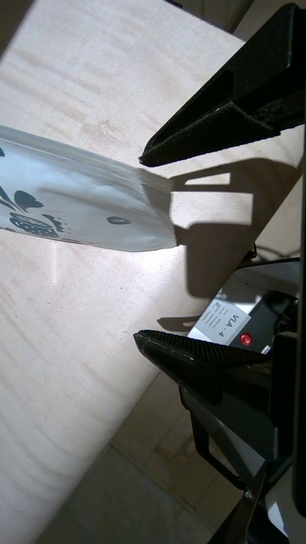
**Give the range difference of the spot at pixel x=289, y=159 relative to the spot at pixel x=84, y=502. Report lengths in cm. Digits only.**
-84.0

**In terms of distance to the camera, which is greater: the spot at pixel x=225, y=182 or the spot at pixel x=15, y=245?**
spot at pixel x=15, y=245

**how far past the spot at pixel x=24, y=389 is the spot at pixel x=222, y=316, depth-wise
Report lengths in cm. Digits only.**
47.1

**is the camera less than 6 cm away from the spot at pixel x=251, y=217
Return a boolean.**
False

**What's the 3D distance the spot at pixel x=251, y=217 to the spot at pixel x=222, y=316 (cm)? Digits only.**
52.3

